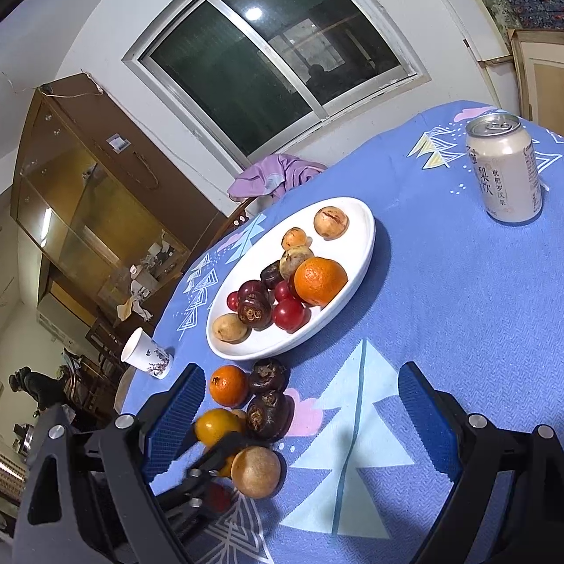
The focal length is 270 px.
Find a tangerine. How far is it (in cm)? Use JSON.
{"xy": [319, 279], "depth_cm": 22.6}
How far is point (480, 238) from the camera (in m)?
0.209
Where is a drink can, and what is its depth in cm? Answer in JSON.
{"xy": [499, 146], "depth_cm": 14.4}
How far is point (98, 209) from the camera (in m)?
1.138
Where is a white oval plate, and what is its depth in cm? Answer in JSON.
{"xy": [350, 249], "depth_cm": 30.9}
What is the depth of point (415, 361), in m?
0.184
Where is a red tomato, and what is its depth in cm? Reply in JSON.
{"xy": [290, 313], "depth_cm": 26.2}
